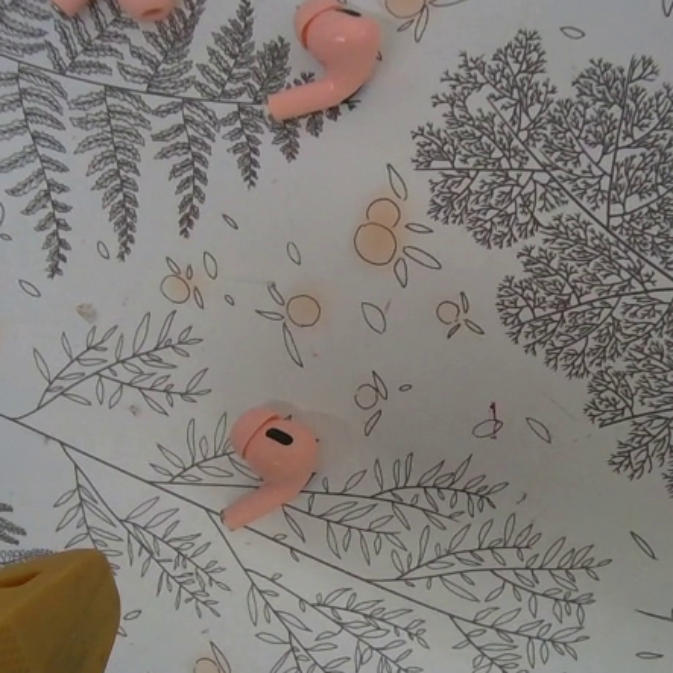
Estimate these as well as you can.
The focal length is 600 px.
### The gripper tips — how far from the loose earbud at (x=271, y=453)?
Distance is 5.8 cm.

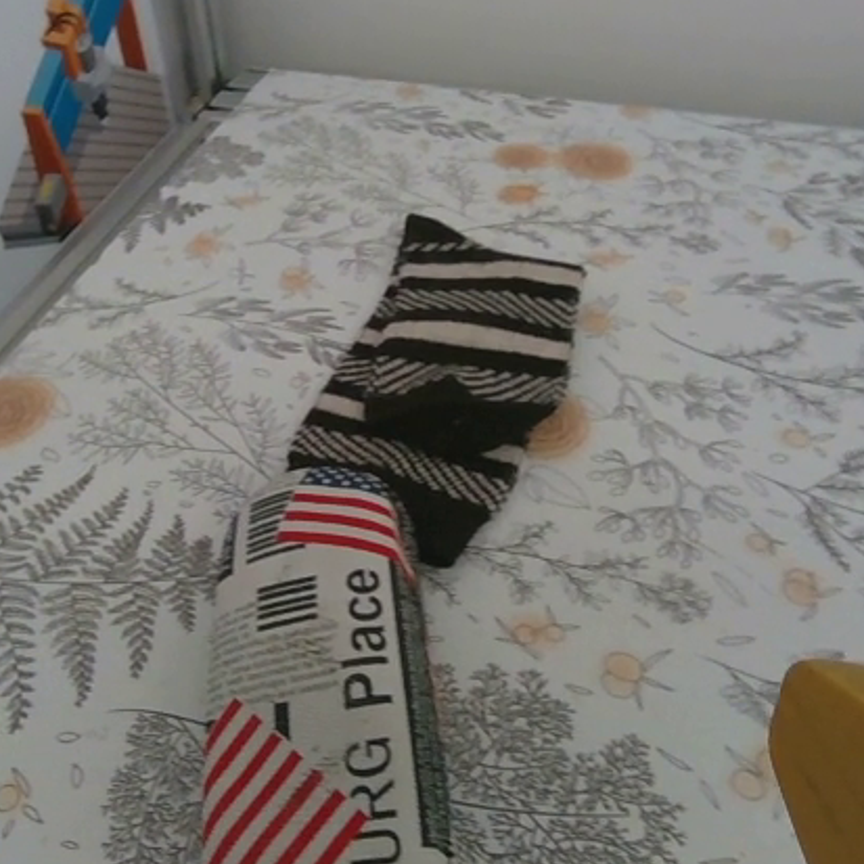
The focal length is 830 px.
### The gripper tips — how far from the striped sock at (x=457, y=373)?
Distance is 24.1 cm.

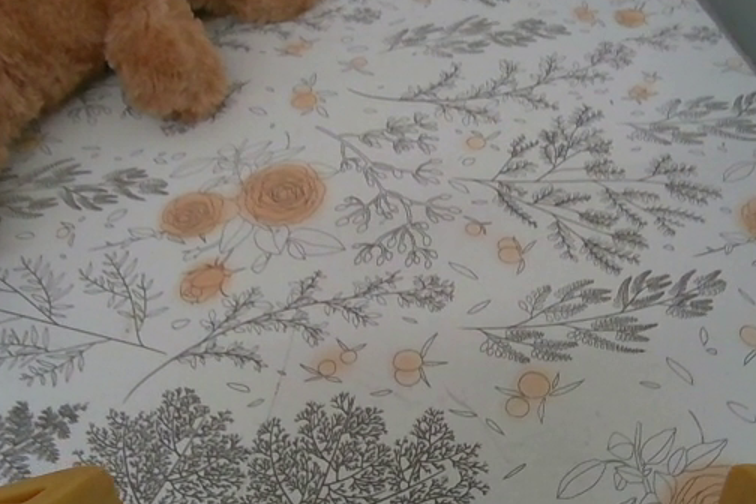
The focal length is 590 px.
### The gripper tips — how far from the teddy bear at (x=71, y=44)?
Distance is 29.4 cm.

